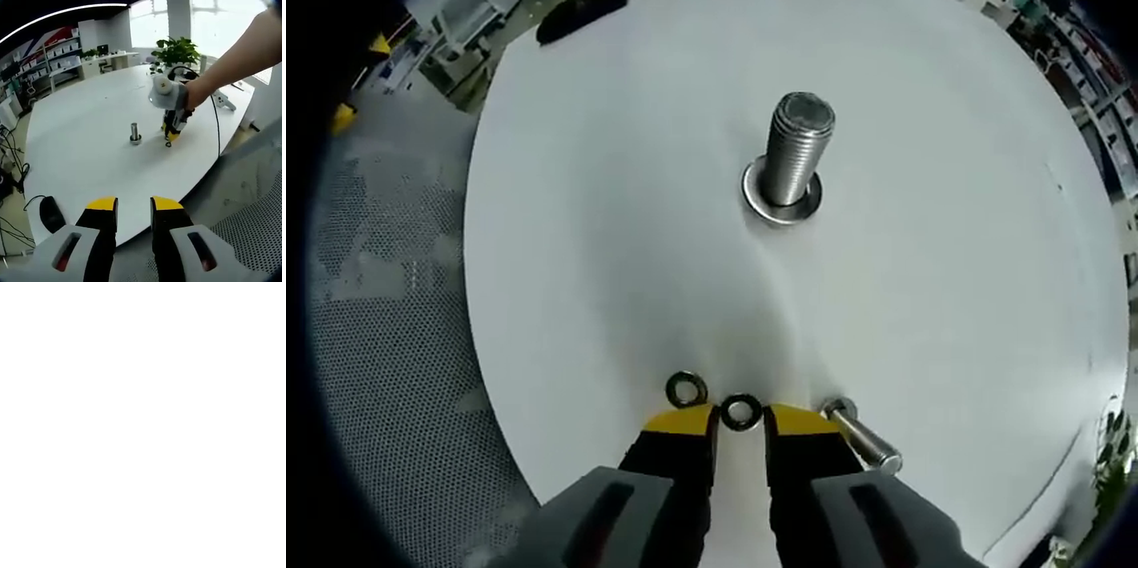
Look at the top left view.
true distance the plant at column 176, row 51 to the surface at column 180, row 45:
11.5 cm.
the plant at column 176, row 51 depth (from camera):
76.3 cm.
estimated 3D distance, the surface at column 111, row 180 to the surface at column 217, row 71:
36.1 cm.
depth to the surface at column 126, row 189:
28.1 cm.
